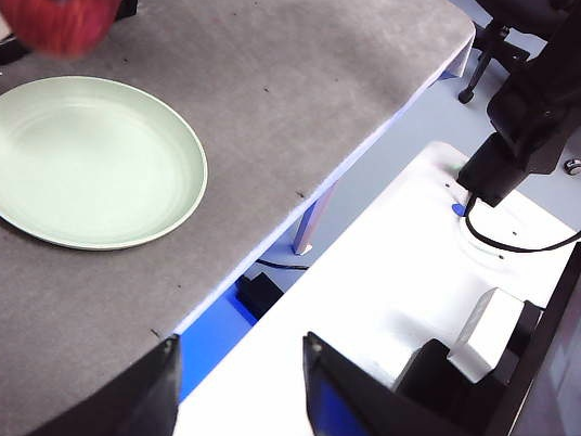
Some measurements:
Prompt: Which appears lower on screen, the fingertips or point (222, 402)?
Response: Point (222, 402).

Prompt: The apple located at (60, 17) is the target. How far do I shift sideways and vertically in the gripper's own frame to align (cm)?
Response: Left 12.1 centimetres, then up 10.1 centimetres.

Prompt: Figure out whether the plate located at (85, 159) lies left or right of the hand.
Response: Left.

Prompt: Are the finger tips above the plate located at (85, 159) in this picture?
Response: No.

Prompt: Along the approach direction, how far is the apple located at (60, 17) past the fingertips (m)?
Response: About 0.247 metres.

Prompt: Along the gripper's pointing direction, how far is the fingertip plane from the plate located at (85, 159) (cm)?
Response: About 32.9 centimetres.

